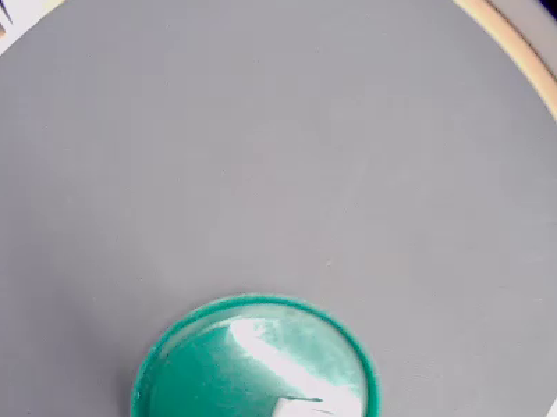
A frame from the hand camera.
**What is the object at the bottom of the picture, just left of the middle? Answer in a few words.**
A round green dish or lid

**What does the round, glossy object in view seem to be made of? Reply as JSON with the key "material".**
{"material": "plastic"}

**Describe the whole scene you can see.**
A large, plain grey surface with a curved, light-coloured edge fills most of the view. A shiny green round object, like a dish or lid, is partly cut off at the bottom, with a small white item visible on or over it. The rest of the surface is mostly empty.

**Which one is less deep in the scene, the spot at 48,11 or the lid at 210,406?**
the lid at 210,406

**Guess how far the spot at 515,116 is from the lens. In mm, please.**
170mm

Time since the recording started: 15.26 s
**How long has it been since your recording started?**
It has been 15.26 s since the recording started.

